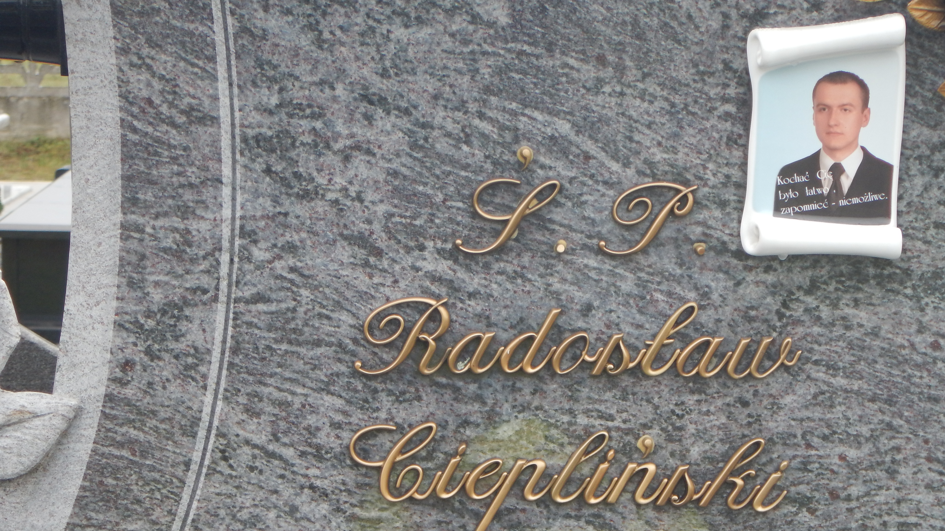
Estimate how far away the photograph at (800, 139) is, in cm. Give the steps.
Edge pixels: (773, 69), (773, 210)
Actual size ≈ 9.4 cm
Apparent size = 210 − 69 = 141 px
Focal length ≈ 3670 px
Distance = focal length × actual size ÷ apparent size = 3670 × 9.4 ÷ 141 = 244.7 cm
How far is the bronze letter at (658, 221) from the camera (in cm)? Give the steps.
Edge pixels: (606, 253), (693, 185)
Actual size ≈ 7.4 cm
Apparent size = √((693 − 606)² + (253 − 185)²) = 110 px
Distance = focal length × actual size ÷ apparent size = 3670 × 7.4 ÷ 110 = 246.9 cm
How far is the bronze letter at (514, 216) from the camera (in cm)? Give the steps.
Edge pixels: (469, 253), (548, 179)
Actual size ≈ 7.3 cm
Apparent size = √((548 − 469)² + (253 − 179)²) = 108 px
Distance = focal length × actual size ÷ apparent size = 3670 × 7.3 ÷ 108 = 248.1 cm
